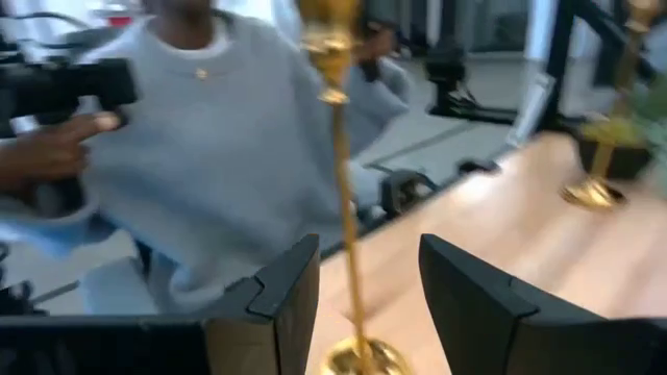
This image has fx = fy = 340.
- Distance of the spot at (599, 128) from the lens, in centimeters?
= 46.0
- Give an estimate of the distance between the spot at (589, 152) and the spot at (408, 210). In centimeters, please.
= 27.3
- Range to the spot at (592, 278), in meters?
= 0.306
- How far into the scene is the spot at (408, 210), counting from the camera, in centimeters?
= 44.4
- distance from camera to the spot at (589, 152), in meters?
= 0.468
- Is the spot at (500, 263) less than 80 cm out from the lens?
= Yes.
